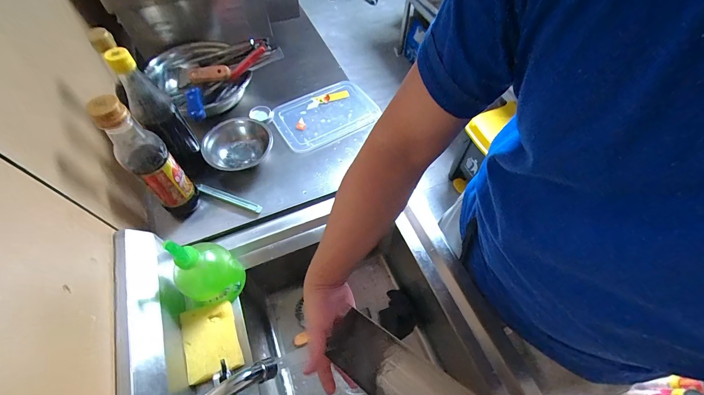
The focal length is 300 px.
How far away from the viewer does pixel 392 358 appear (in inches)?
16.82

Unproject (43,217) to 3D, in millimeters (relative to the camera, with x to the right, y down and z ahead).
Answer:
(-335, 22, 331)

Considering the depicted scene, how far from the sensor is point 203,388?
1.432ft

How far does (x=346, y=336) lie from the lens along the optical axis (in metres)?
0.444

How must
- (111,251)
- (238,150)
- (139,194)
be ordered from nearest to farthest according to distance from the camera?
(111,251), (139,194), (238,150)

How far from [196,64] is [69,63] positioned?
0.221 metres

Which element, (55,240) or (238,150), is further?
(238,150)

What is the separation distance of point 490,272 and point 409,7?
1920 mm

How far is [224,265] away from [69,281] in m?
0.177

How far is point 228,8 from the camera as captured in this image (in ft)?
2.456

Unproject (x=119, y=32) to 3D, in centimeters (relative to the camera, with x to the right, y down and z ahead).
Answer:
(-54.9, -39.0, 71.8)

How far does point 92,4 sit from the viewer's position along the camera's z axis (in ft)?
2.113

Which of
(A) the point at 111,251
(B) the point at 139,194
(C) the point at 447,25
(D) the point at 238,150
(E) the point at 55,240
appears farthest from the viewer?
(D) the point at 238,150

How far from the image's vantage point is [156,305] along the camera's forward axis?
456mm

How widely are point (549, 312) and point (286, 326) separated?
50.6 cm

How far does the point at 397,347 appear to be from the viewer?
1.431 ft

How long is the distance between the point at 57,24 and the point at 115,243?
1.348ft

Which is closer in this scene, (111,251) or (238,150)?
(111,251)

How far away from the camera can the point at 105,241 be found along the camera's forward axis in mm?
412

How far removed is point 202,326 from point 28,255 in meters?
0.225

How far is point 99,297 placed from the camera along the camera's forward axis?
1.207 ft

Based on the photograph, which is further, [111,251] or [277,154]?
[277,154]

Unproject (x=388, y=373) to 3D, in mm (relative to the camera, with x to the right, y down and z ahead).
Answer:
(49, 240, 416)
